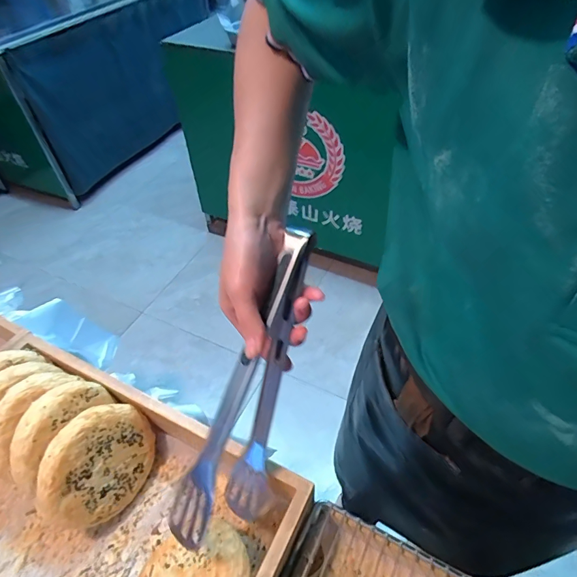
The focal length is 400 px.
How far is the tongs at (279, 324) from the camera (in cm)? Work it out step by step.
Endpoints: (314, 233), (182, 545)
Real size: about 30.8 cm
Size in pixels = sqrt((314 - 182)^2 + (545 - 233)^2) = 339 px
Depth = focal length * real size / size in pixels = 400 * 30.8 / 339 = 36.3 cm
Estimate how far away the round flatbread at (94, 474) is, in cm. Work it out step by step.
Endpoints: (93, 406), (93, 527)
Real size: about 12.6 cm
Size in pixels = 527 - 406 = 121 px
Depth = focal length * real size / size in pixels = 400 * 12.6 / 121 = 41.7 cm
